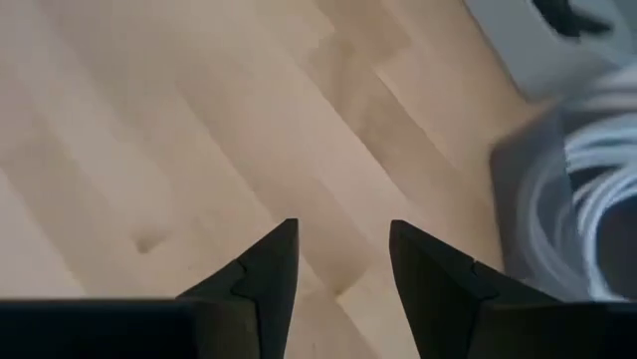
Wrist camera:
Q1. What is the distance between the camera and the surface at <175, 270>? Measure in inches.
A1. Roughly 9.5 in.

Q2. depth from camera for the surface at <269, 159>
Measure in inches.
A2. Roughly 10.2 in.

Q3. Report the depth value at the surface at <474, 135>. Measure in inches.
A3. Roughly 10.6 in.

